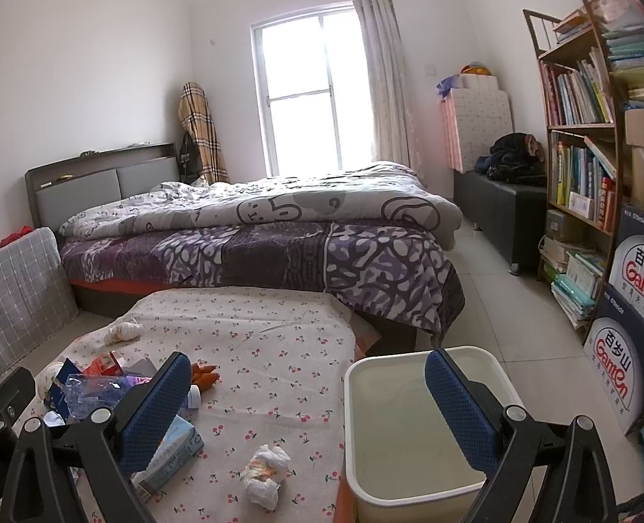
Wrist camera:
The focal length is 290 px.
| range to the spot at 135,359 | 40.8 cm |
| the spot at 228,211 ↔ the cream bin located at 412,432 distance | 77.2 cm |
| the cream bin located at 412,432 z-depth | 38.2 cm |
